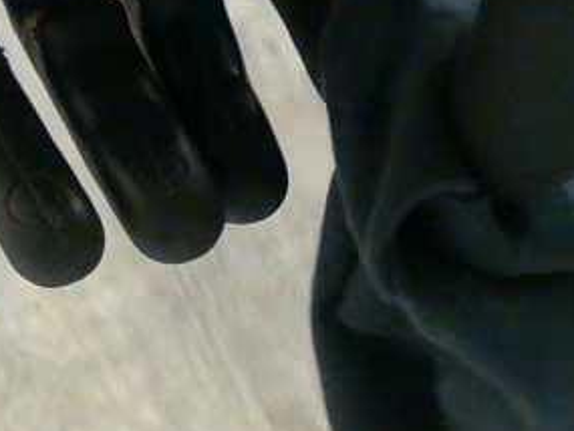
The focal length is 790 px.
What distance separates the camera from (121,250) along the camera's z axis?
0.716 m

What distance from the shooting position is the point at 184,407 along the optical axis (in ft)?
2.385

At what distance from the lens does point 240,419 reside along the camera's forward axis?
0.748 metres

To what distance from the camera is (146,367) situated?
71.6 centimetres

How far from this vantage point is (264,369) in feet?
2.498

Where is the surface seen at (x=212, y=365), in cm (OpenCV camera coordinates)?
(-7.1, 14.3, 74.2)

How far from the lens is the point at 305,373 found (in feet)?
2.551

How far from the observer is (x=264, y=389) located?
2.493ft

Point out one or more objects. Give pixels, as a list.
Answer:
- cloth (566, 385)

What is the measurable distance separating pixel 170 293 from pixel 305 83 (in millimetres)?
249

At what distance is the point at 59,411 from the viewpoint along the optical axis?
683 mm

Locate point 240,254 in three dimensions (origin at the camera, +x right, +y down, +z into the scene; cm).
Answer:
(-4.5, 3.9, 76.1)

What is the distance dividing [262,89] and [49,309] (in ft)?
0.959
